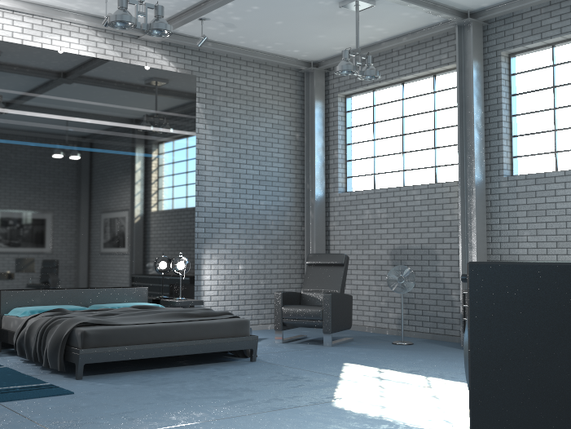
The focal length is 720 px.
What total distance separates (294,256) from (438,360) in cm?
375

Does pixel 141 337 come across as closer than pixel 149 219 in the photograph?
Yes

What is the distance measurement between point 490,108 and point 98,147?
15.7 ft

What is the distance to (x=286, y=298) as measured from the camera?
8.95 m

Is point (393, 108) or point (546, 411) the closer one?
point (546, 411)

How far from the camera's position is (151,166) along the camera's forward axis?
9.23 m

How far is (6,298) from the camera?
7.83m

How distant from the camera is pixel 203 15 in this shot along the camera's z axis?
8432mm

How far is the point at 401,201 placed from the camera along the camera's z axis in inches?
389

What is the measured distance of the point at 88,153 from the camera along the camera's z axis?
868cm

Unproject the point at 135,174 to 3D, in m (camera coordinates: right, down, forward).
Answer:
(-1.90, -0.50, 9.08)

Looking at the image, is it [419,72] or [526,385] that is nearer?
[526,385]

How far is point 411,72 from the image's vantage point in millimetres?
9831

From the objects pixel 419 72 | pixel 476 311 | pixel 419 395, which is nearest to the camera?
pixel 476 311

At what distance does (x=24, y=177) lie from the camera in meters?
8.16

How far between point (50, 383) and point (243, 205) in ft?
16.1

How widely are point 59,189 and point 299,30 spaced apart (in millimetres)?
3692

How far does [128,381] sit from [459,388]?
2.72 meters

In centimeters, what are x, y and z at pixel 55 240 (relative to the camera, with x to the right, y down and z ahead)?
(-271, 30, 837)

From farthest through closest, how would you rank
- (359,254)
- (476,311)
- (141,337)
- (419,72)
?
(359,254)
(419,72)
(141,337)
(476,311)

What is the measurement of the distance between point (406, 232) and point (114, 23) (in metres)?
5.00

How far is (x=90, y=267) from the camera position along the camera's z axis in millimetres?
8627

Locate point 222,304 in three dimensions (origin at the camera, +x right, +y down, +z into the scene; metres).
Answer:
(-0.87, 1.25, 10.03)
